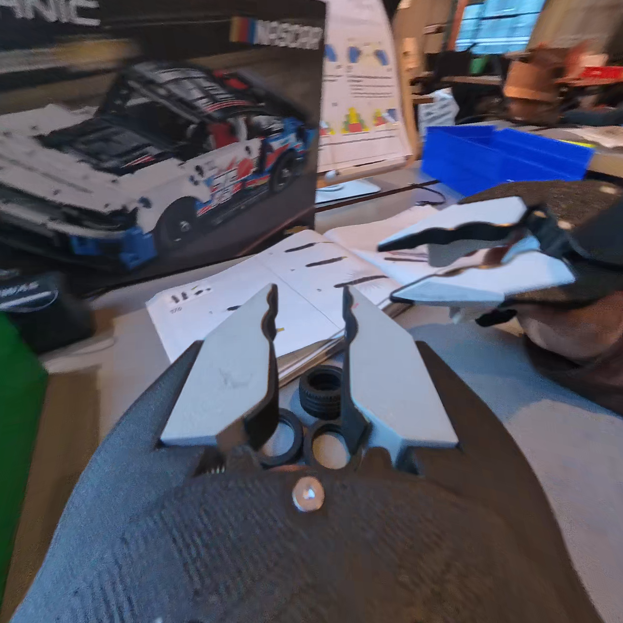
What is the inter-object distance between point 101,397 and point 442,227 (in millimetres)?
307

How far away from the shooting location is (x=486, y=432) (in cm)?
6.4

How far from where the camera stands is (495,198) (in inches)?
7.41

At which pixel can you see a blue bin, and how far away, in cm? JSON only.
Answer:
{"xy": [499, 158], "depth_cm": 49.3}

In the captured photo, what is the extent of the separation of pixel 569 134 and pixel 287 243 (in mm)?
859

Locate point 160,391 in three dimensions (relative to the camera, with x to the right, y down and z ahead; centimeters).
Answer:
(-4.3, 2.3, 7.4)

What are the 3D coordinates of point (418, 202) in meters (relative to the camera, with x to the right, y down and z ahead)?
(0.229, -0.234, 0.562)

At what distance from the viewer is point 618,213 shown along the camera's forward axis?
0.532ft

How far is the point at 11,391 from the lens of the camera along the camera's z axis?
0.604 ft

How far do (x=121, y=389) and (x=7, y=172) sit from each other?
210 mm

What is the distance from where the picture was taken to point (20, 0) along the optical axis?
0.589 feet

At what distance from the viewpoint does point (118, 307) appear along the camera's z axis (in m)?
0.306

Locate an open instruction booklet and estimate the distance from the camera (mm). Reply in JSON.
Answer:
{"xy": [301, 305], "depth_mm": 287}

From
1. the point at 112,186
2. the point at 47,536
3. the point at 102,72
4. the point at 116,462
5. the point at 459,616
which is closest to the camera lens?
the point at 459,616

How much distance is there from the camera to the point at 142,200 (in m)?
0.288

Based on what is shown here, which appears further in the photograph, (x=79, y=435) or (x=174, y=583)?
(x=79, y=435)

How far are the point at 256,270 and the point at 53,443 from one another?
24.5 cm

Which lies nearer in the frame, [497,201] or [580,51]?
[497,201]

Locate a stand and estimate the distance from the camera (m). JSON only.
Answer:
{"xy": [360, 101], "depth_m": 0.486}

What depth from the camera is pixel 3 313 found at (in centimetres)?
19.8

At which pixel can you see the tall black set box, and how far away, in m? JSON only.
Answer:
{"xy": [152, 135], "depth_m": 0.260}
